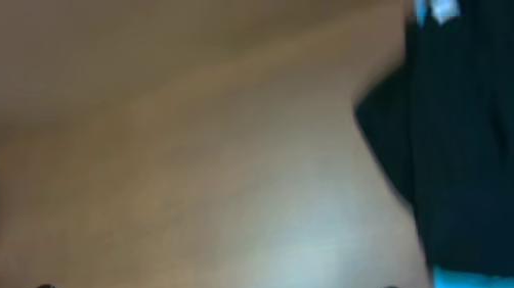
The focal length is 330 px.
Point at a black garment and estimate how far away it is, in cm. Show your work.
Pixel: (453, 113)
Endpoints: (452, 19), (452, 269)
Size in pixels = 269 - 19 = 250 px
Real size ≈ 33.4 cm
Depth = focal length * real size / size in pixels = 330 * 33.4 / 250 = 44.1 cm
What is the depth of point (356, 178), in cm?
47.3
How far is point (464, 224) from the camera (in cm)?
40.2
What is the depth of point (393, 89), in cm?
47.4
